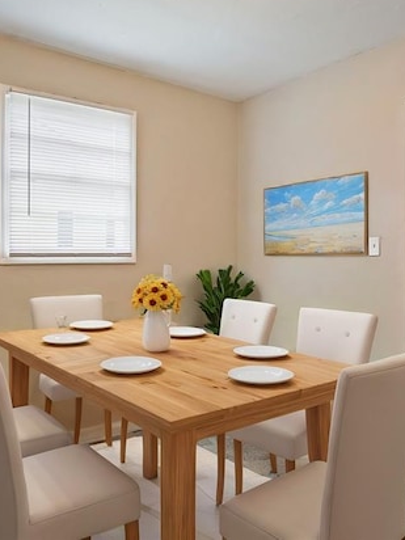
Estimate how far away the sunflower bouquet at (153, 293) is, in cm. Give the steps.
Edge pixels: (131, 295), (182, 295)
Physical span ~ 21.7 cm
Span in the image = 182 - 131 = 51 px
Focal length ~ 440 px
Distance = focal length * physical span / span in the image = 440 * 21.7 / 51 = 187.2 cm
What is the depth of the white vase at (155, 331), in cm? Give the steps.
Edge pixels: (156, 310), (156, 352)
Physical span ~ 18.2 cm
Span in the image = 352 - 310 = 42 px
Distance = focal length * physical span / span in the image = 440 * 18.2 / 42 = 190.7 cm
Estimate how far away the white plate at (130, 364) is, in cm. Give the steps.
Edge pixels: (99, 365), (161, 365)
Physical span ~ 22.4 cm
Span in the image = 161 - 99 = 62 px
Distance = focal length * physical span / span in the image = 440 * 22.4 / 62 = 159.0 cm
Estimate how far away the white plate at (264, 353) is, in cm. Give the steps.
Edge pixels: (233, 352), (289, 352)
Physical span ~ 23.3 cm
Span in the image = 289 - 233 = 56 px
Distance = focal length * physical span / span in the image = 440 * 23.3 / 56 = 183.1 cm
